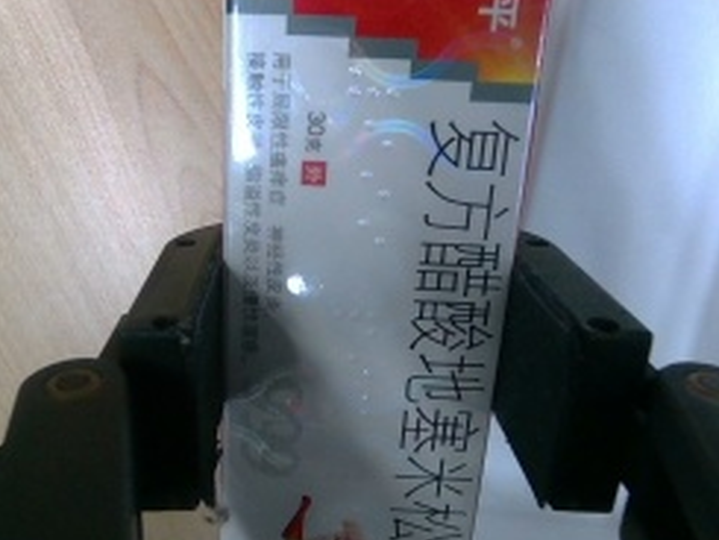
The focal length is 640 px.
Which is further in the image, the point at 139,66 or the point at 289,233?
the point at 139,66

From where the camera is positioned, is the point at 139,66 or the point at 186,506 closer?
the point at 186,506

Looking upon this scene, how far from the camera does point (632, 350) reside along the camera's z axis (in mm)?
76

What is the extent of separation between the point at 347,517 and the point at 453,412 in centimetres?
2.3

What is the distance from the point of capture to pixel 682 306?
214mm

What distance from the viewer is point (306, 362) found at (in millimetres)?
93

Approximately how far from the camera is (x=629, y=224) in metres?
0.20

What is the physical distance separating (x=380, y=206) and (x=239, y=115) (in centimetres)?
2.2

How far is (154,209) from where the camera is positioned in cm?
18.5

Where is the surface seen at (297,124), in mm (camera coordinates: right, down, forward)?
(-8, -19, 84)

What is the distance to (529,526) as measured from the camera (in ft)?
0.73

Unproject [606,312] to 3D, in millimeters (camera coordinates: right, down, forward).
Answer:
(29, 5, 81)

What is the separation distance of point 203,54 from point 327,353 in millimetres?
119

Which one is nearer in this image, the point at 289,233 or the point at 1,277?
the point at 289,233

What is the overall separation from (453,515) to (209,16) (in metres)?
0.14

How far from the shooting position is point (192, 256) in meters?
0.09

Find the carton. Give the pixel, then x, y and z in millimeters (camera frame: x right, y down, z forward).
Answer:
(388, 192), at (4, -11, 87)

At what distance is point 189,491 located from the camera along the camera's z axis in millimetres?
77
